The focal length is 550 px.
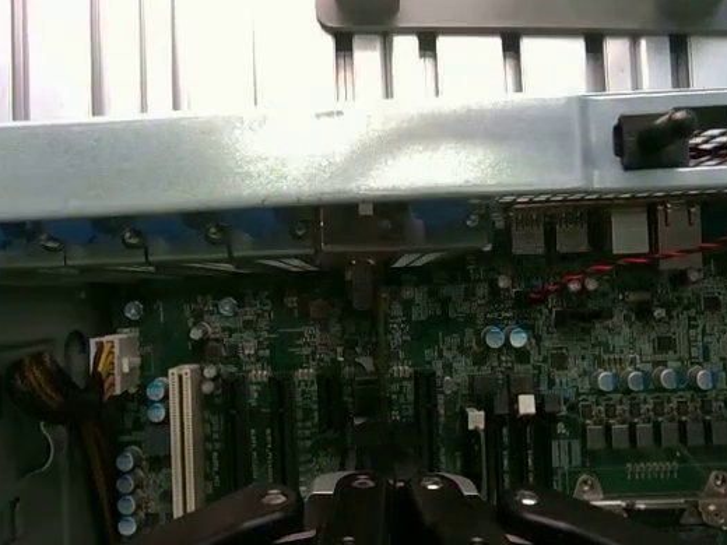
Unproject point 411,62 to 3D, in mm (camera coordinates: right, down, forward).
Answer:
(23, -101, 264)

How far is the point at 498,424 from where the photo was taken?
22.7 centimetres

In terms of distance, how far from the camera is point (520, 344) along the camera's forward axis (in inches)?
9.01

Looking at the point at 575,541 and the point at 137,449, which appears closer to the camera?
the point at 575,541

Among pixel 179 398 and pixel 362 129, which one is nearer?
pixel 362 129

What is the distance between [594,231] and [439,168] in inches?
6.28

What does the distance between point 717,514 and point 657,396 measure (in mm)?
54

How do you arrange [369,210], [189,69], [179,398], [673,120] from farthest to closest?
[189,69] → [179,398] → [369,210] → [673,120]

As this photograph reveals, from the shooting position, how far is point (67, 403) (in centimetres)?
17.6

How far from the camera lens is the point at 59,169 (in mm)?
90

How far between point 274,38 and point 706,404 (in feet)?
0.840

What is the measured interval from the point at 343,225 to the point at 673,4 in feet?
0.740

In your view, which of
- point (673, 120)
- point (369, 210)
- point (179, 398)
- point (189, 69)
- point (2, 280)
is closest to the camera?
point (673, 120)

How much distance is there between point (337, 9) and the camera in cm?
25.8

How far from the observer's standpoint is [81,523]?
0.722 feet

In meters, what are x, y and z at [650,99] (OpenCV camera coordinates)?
(0.047, -0.028, 0.091)

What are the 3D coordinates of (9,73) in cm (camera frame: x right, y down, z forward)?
(-17.0, -9.5, 25.8)

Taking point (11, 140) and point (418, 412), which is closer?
point (11, 140)

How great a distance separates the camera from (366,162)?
0.090 m

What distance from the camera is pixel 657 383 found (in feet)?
0.760

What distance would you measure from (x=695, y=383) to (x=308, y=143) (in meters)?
0.214

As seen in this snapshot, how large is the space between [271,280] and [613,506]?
0.173 m

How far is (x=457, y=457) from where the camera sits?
0.236 meters
